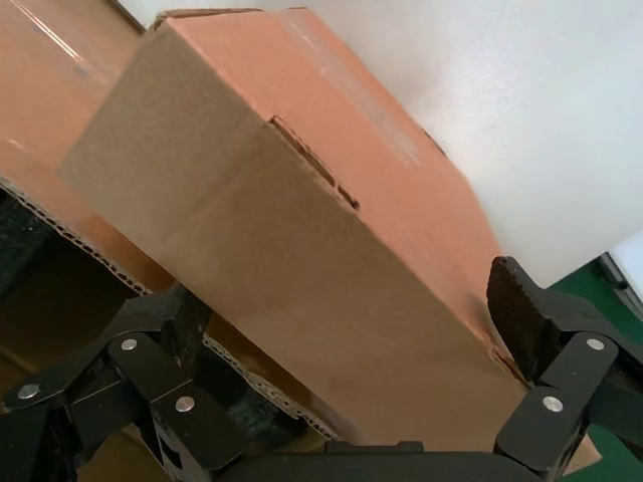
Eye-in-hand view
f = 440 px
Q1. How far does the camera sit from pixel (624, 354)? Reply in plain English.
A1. Its depth is about 10.5 centimeters.

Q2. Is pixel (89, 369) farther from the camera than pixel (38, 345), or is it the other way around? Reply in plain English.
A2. Pixel (38, 345) is more distant.

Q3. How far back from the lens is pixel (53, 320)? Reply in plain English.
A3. The depth is 42.3 centimeters.

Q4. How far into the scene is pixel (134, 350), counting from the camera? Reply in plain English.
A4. I'd estimate 10.3 centimeters.

